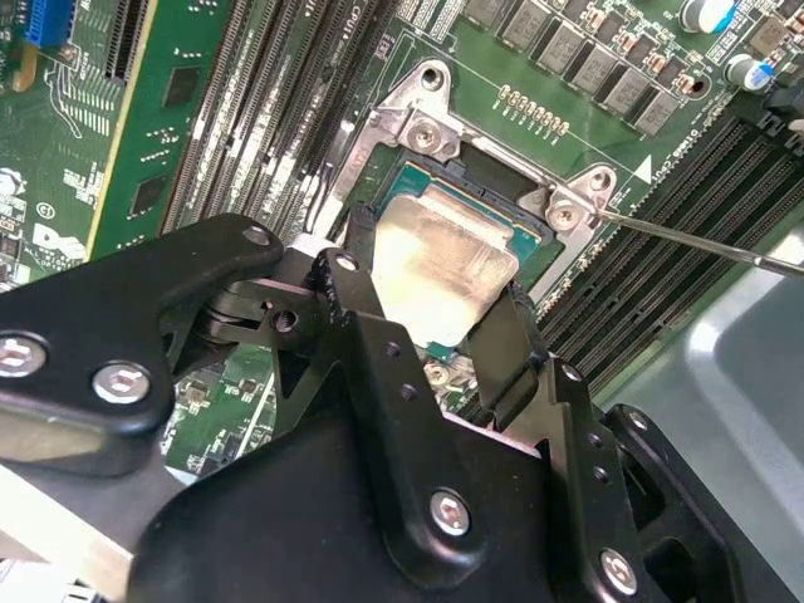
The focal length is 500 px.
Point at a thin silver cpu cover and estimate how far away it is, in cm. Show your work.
Position in the image: (445, 263)
Opposite edges: (377, 237), (492, 302)
Apparent size = √((492 − 377)² + (302 − 237)²) = 132 px
Physical size ≈ 4.0 cm
Distance = focal length × physical size ÷ apparent size = 500 × 4.0 ÷ 132 = 15.2 cm
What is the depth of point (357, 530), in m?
0.061
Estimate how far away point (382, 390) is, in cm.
7.5
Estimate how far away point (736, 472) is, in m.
0.139
